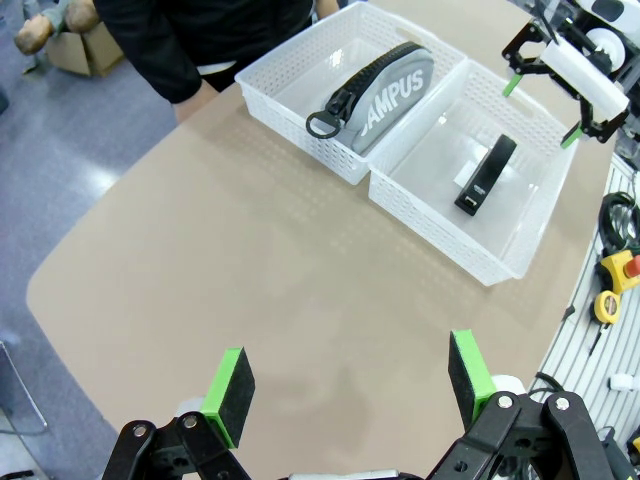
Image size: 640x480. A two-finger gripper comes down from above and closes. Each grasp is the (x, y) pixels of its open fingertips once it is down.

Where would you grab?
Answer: [[470, 163], [500, 184]]

